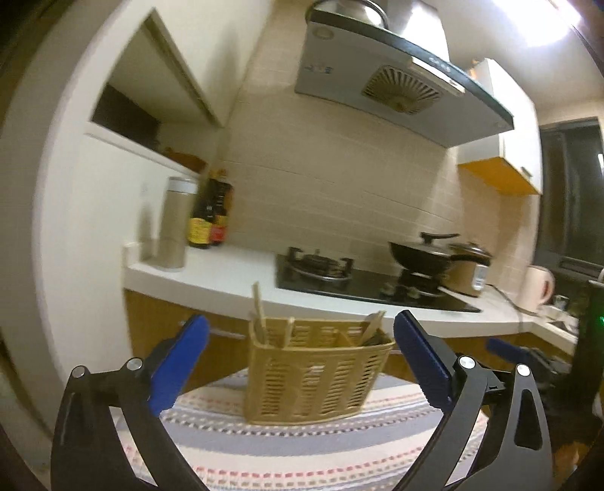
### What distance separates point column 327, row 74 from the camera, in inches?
Close to 29.1 in.

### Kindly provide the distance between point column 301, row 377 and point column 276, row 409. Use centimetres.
Looks like 7.1 cm.

